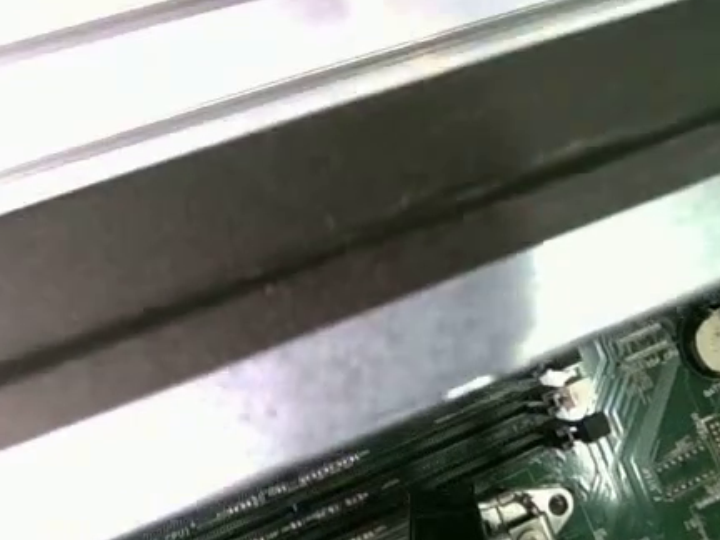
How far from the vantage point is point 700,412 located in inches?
7.53

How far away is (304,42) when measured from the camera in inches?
8.74

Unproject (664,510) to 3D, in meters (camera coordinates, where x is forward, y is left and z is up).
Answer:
(0.185, -0.088, -0.070)

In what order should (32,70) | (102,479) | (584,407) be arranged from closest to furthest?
1. (102,479)
2. (584,407)
3. (32,70)

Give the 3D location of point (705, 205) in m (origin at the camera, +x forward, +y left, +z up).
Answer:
(0.041, -0.022, 0.004)

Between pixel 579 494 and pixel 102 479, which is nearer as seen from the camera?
pixel 102 479

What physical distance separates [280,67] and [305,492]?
0.133m

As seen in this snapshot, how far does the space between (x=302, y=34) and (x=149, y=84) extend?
0.053 metres

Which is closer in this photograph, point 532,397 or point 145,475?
point 145,475

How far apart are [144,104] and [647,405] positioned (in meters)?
0.181

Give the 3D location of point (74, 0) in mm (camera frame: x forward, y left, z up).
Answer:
(219, 92, 87)

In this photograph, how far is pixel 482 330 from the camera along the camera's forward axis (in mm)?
39

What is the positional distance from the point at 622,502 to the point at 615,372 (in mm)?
37

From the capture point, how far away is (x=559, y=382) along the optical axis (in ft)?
0.579

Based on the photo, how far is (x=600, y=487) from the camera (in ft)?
0.607

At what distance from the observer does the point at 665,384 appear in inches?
7.55

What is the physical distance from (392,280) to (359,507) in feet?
0.501

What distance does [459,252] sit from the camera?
0.129 feet

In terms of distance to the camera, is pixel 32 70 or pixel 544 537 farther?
pixel 32 70

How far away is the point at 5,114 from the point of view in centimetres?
21.2

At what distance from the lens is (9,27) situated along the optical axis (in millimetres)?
216

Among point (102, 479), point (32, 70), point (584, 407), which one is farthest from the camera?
point (32, 70)
